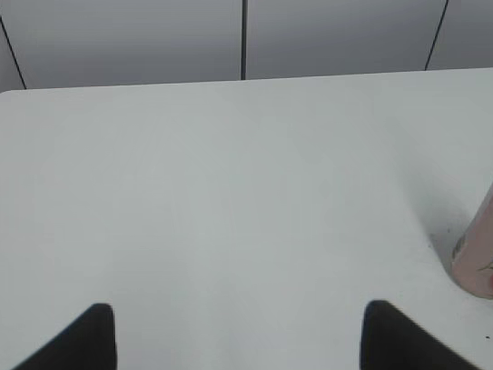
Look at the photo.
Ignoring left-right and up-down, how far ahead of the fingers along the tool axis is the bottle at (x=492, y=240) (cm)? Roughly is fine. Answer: 24
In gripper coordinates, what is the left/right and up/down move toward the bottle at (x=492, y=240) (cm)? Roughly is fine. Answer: 21 right; 8 down
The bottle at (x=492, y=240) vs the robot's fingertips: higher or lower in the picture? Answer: higher
